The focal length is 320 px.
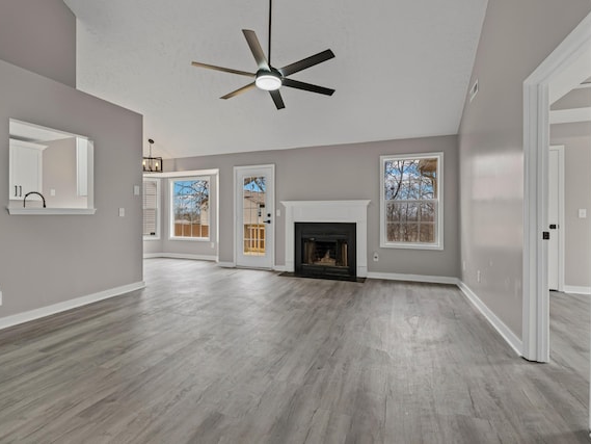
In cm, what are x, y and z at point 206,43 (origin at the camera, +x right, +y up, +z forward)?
(-118, 234, 415)

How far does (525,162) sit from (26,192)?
5.43m

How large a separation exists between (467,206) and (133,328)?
4.34 m

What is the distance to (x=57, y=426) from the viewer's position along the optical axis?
157 centimetres

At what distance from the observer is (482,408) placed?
1823 millimetres

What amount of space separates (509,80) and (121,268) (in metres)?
4.90

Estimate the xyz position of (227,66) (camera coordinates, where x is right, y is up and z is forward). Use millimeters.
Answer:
(-949, 2180, 4431)

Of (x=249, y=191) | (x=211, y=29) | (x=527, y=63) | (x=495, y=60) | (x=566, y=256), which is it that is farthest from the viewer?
(x=249, y=191)

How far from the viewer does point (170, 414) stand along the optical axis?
1.69m

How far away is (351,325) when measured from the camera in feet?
10.3

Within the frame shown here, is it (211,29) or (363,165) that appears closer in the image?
(211,29)

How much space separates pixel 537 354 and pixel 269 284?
11.2 ft

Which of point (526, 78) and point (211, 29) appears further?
point (211, 29)

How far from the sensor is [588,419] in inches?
68.0

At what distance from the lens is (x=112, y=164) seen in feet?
13.7

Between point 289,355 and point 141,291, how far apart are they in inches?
114

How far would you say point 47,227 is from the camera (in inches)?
133

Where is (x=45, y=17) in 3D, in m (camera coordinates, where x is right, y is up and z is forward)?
(-3.13, 2.56, 3.90)

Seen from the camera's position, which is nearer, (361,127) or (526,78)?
(526,78)

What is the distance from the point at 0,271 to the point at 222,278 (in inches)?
118

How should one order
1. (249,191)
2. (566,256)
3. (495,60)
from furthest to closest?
(249,191)
(566,256)
(495,60)

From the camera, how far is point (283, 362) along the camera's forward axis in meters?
2.34

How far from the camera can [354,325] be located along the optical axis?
3.15 meters
